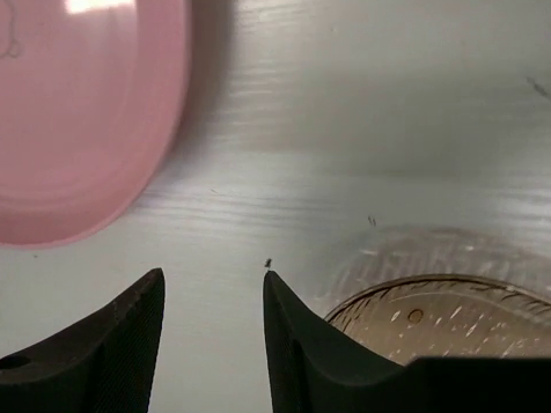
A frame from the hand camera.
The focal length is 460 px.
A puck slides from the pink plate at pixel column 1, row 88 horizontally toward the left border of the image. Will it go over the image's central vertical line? no
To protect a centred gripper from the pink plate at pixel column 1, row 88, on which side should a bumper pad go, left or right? left
